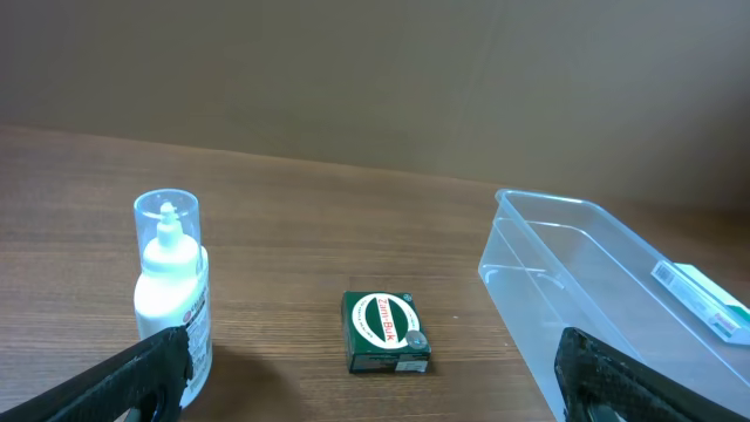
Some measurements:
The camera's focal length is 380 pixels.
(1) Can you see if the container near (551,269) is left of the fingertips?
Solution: No.
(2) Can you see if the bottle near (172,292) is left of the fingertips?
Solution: Yes.
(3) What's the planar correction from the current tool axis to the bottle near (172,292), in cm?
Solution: Left: 10.5cm, then down: 5.1cm.
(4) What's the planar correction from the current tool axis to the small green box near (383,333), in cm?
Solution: Right: 0.5cm, then down: 14.2cm.
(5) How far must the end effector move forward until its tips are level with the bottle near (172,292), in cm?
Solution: 8.6cm.
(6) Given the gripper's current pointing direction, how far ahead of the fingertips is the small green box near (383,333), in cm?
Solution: 15.3cm.
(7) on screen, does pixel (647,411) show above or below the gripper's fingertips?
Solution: Below.
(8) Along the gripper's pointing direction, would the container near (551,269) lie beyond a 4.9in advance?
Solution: Yes.
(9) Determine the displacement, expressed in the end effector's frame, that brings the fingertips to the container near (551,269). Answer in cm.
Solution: Right: 14.0cm, then down: 10.3cm, then forward: 18.3cm.
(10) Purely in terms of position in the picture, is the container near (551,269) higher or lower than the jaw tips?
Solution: Higher.
